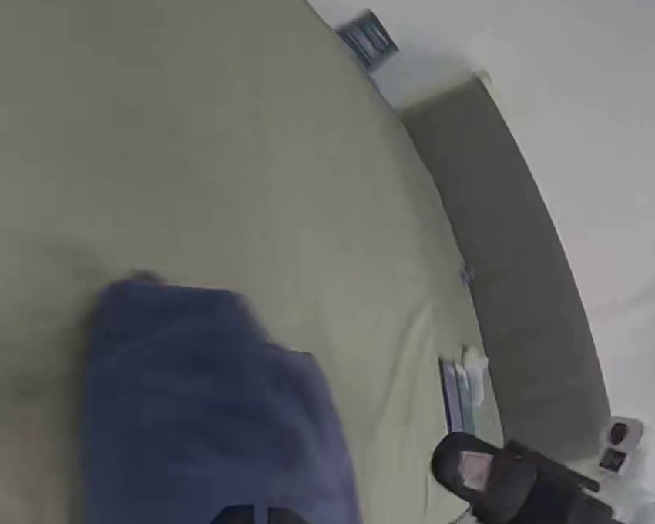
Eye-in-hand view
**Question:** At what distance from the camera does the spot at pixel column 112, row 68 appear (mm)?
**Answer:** 254

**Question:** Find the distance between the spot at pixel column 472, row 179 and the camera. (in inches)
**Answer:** 47.0

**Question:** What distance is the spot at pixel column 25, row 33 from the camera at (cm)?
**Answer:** 19.5

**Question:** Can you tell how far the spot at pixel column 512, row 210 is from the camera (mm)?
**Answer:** 1111

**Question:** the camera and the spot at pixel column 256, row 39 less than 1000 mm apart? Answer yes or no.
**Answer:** yes

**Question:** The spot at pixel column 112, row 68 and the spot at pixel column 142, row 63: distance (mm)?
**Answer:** 37

